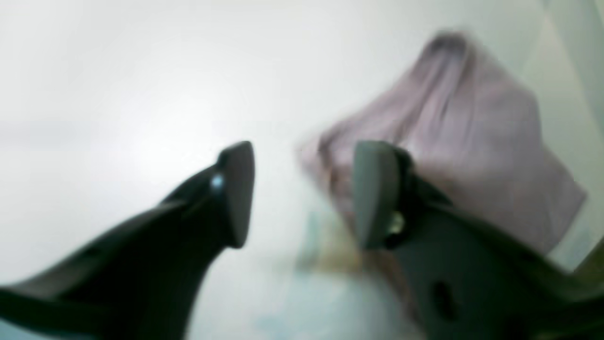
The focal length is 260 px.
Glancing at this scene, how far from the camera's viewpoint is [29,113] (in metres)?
0.218

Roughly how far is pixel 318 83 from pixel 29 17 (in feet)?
0.853

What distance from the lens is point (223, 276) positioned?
9.18 inches

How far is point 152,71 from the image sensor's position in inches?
8.91

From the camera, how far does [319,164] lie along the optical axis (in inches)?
9.47

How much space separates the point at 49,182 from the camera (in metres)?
0.220

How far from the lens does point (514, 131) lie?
262 mm

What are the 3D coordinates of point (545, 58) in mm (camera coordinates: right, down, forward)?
(245, -117, 259)

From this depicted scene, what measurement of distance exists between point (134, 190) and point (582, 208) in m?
0.458

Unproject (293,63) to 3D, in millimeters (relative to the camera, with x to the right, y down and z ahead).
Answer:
(-12, -101, 238)

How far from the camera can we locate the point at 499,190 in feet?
0.869

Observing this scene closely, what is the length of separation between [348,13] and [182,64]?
0.521 feet

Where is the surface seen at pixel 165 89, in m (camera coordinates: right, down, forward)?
(-0.126, -0.074, 0.228)

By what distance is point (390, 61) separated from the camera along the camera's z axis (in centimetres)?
24.5

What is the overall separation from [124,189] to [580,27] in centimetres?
47.9

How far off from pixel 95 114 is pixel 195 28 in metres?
0.116

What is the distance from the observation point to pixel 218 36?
231 millimetres

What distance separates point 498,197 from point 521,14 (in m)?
0.186
